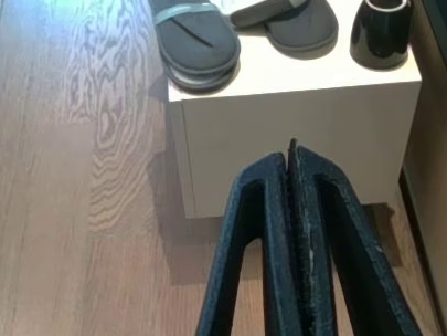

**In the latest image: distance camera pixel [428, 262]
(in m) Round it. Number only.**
1.3

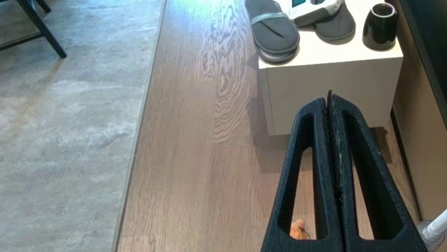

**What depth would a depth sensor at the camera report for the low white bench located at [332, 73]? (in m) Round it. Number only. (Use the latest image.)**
1.1

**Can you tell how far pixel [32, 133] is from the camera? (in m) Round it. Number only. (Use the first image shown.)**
1.6

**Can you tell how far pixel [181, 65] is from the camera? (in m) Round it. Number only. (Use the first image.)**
1.1

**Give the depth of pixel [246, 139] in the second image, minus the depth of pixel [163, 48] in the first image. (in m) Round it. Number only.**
0.3

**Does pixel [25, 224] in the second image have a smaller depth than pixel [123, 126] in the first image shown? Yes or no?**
Yes.

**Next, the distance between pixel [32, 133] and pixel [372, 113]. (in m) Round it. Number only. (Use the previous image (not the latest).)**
0.8

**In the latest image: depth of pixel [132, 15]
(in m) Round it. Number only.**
2.0

